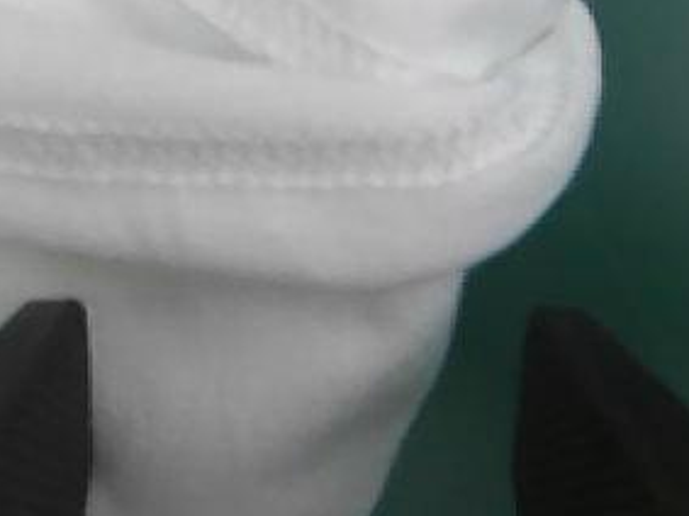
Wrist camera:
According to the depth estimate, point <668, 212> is 155 mm from the camera.
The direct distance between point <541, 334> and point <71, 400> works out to 44 mm.
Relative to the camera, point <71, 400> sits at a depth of 114 mm.
